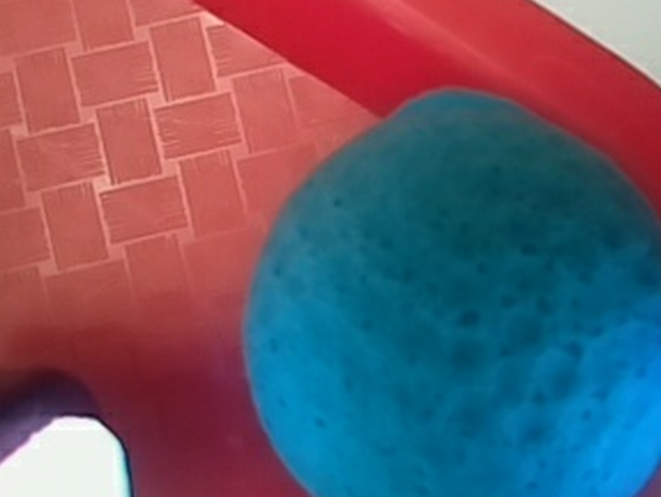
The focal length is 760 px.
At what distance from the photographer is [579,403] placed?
0.218 feet

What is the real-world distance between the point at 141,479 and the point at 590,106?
0.069m

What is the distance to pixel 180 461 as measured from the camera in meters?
0.097

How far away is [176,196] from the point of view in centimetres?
9.5

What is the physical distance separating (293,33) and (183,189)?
0.077 feet

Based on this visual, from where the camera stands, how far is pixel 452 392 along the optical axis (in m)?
0.067

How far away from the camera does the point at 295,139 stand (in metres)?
0.095

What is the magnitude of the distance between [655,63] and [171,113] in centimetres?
6.5

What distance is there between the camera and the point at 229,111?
94 mm

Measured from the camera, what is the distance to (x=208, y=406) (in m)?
0.097

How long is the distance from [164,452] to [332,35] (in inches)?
2.13

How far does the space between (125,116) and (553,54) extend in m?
0.052

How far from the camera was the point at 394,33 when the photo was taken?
7.9 centimetres

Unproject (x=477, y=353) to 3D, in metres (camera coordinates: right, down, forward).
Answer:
(0.013, 0.009, 0.066)

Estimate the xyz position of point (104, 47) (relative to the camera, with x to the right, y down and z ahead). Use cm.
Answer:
(-2.8, -2.5, 9.3)

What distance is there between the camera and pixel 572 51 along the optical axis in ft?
0.252

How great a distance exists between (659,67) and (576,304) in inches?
2.02

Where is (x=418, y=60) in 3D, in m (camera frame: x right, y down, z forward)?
(0.009, -0.020, 0.081)
